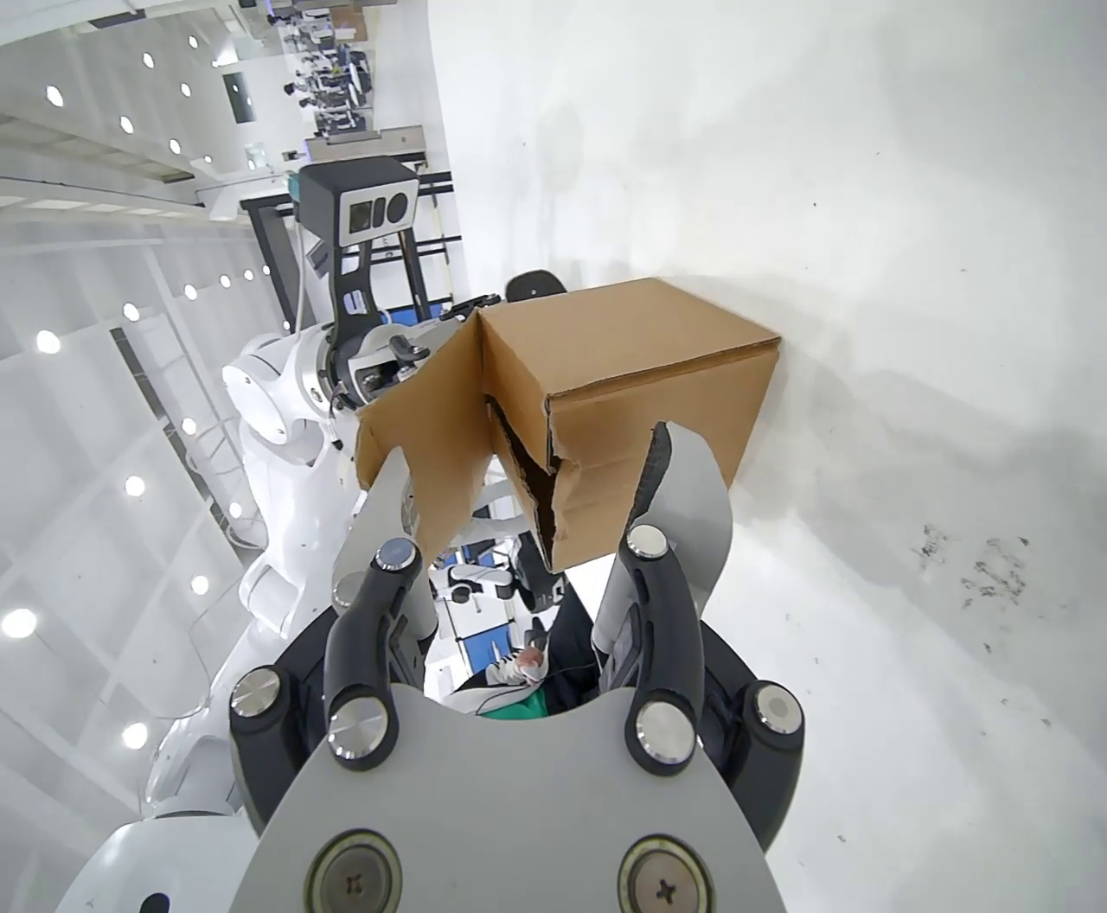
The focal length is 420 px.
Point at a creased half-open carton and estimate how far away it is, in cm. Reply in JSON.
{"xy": [563, 385], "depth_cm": 11.4}
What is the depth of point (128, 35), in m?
3.625
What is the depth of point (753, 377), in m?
0.132
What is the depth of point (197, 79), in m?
4.177
